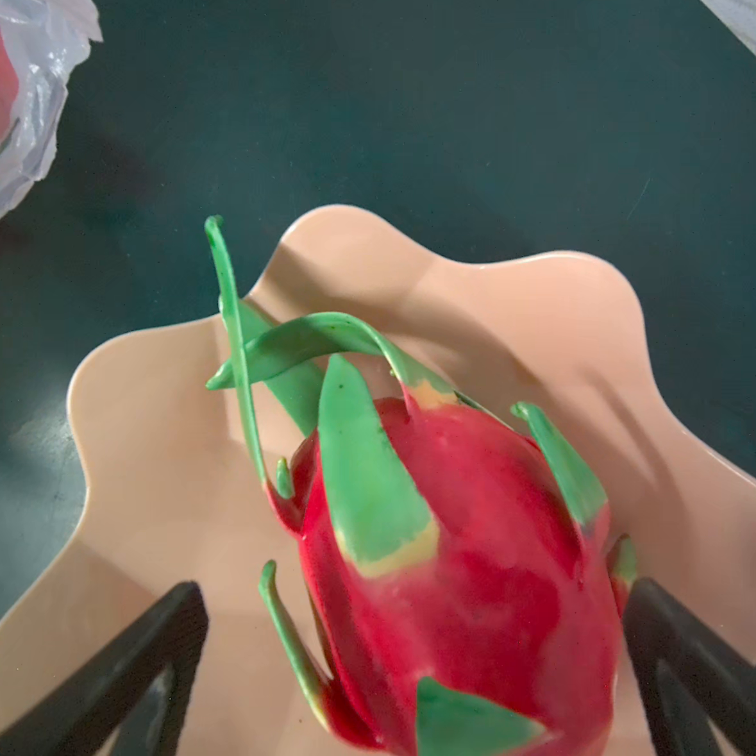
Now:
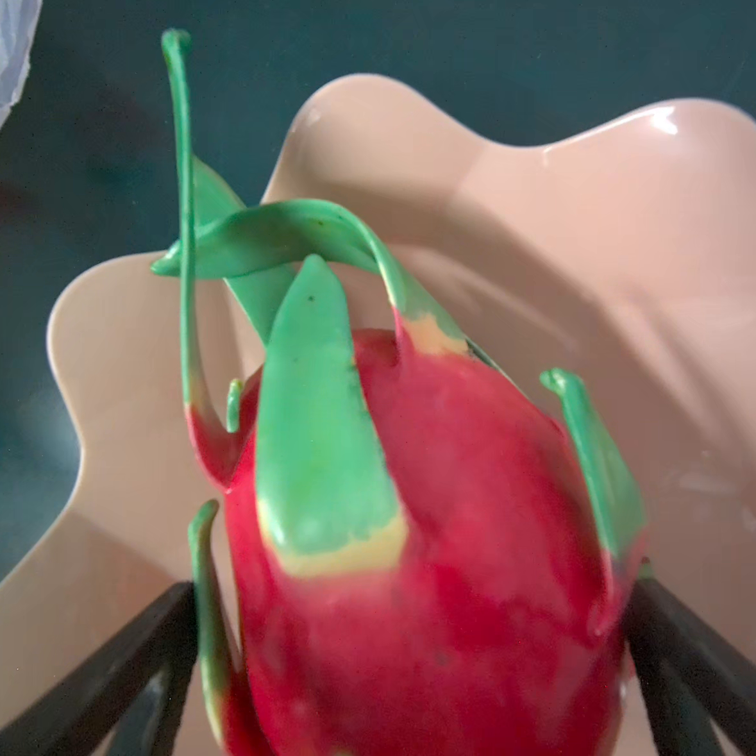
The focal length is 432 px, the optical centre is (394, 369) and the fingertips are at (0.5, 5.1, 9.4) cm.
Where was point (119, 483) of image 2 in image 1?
[115, 512]
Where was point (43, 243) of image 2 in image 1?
[40, 282]
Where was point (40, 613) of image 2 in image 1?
[44, 624]
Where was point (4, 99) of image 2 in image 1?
[30, 173]
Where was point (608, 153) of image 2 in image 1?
[526, 277]
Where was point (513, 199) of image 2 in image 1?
[460, 294]
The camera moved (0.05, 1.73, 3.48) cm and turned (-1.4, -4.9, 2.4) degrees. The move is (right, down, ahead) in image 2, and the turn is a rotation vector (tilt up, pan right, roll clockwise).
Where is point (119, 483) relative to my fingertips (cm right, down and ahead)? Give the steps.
Same point in image 1: (115, 512)
Lens distortion: small
Corrected for the turn = (115, 512) rotated by (1.4, 4.9, -2.4) degrees = (172, 504)
Parallax in x = 172 − 119 = 53 px
Pixels from centre = 172 − 394 = -222 px
Depth = (focal length × move right − pixels from centre × move ahead) ÷ parallax = (432 × 0.05 − (-222) × 3.48) ÷ 53 = (21.6 − (-772.56)) ÷ 53 = 794.16 ÷ 53 = 15.0 cm
Right of the camera ≈ -9.6 cm
Down from the camera ≈ 3.7 cm
Offset = (right, down, depth) − fingertips = (-9.6, 3.7, 15.0) − (0.5, 5.1, 9.4) = (-10.1, -1.4, 5.6) cm
Would the fingertips close on that exact spot? no
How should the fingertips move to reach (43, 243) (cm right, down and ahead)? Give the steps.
Same point in image 1: (40, 282)
Lens distortion: small
Corrected for the turn = (40, 282) rotated by (1.4, 4.9, -2.4) degrees = (93, 290)
Parallax in x = 93 − 43 = 50 px
Pixels from centre = 93 − 394 = -301 px
Depth = (focal length × move right − pixels from centre × move ahead) ÷ parallax = (432 × 0.05 − (-301) × 3.48) ÷ 50 = (21.6 − (-1047.48)) ÷ 50 = 1069.08 ÷ 50 = 21.4 cm
Right of the camera ≈ -17.5 cm
Down from the camera ≈ -5.8 cm
Offset = (right, down, depth) − fingertips = (-17.5, -5.8, 21.4) − (0.5, 5.1, 9.4) = (-18.0, -10.9, 12.0) cm
Would the fingertips close on that exact spot? no
